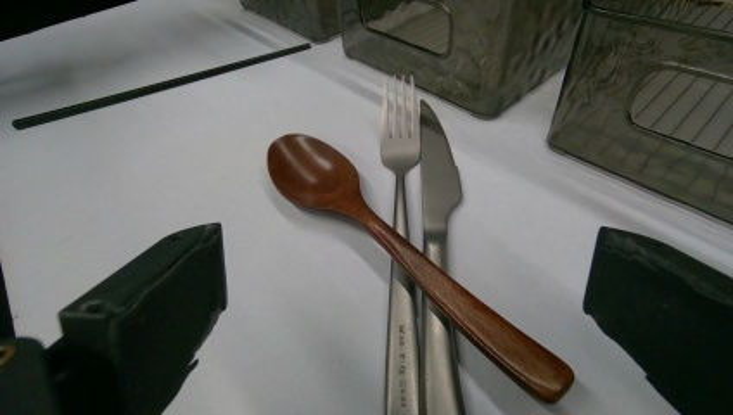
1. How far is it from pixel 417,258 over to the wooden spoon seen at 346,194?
5.1 cm
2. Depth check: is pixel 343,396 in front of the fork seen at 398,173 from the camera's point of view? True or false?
True
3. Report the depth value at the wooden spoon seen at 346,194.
18.5 cm
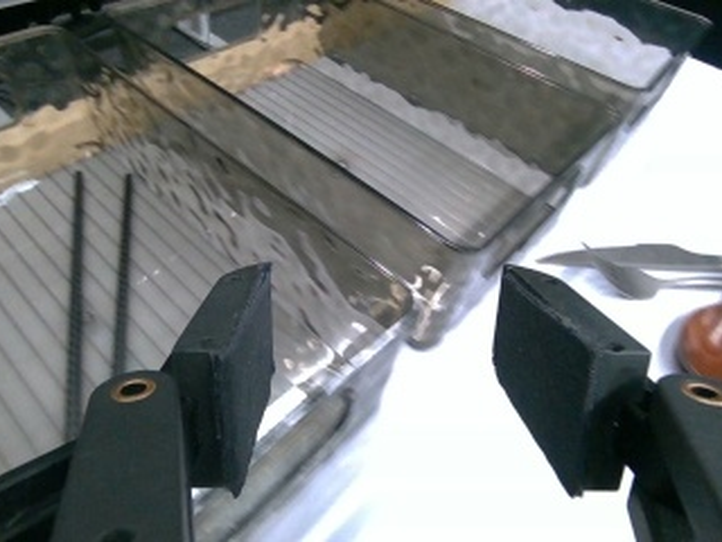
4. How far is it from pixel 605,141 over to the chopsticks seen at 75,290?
28.3 cm
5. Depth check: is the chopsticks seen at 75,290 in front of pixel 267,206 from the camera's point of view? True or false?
False
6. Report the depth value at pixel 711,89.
45.8 cm
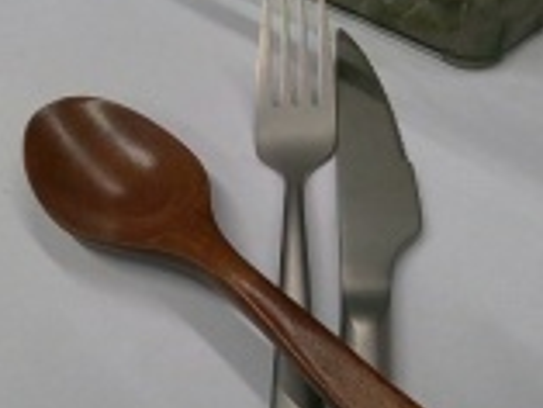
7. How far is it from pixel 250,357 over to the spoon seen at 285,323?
1.7 cm
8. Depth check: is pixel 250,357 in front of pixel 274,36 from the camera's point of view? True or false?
True
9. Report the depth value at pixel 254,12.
27.2 cm
